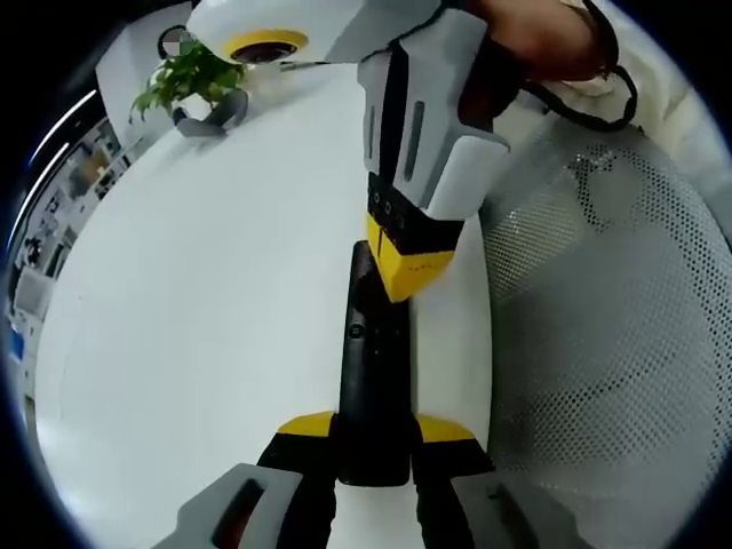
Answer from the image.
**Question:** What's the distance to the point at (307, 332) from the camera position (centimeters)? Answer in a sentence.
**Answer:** The camera sees the point at (307, 332) at a depth of 15.2 centimeters.

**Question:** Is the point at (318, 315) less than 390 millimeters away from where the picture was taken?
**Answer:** Yes

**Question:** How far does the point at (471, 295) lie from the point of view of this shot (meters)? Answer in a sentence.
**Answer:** The distance from the camera to the point at (471, 295) is 0.162 meters.

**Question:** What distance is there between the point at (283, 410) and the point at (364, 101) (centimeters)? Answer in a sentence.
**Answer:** Measured point to point, the point at (283, 410) and the point at (364, 101) are 51.9 centimeters apart.

